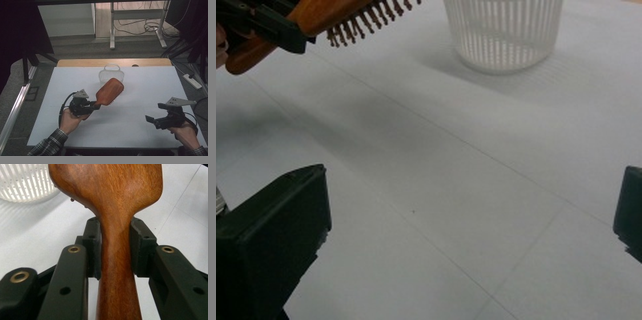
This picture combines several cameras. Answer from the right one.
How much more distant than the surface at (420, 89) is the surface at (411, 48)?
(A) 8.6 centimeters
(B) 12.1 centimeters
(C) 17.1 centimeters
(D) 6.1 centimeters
D
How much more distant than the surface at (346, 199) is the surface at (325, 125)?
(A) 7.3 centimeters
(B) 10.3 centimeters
A
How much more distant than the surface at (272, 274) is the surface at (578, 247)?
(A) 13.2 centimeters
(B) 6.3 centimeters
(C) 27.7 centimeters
A
